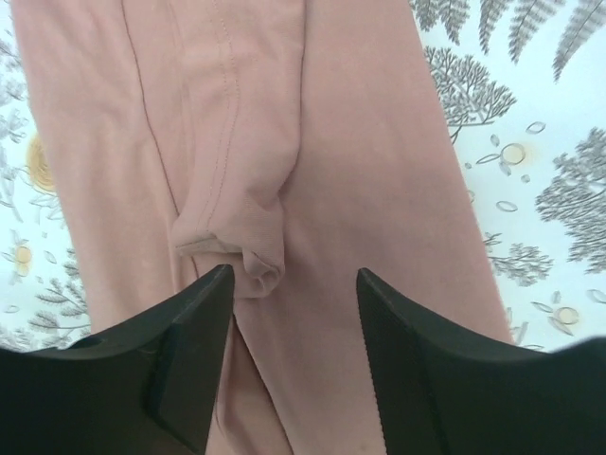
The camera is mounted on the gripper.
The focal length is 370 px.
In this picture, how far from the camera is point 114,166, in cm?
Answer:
19.9
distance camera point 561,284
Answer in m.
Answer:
0.155
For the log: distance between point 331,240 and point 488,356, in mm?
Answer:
122
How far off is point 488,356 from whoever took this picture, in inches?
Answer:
2.4
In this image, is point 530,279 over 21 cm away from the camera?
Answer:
No.
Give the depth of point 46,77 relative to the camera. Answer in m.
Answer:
0.208
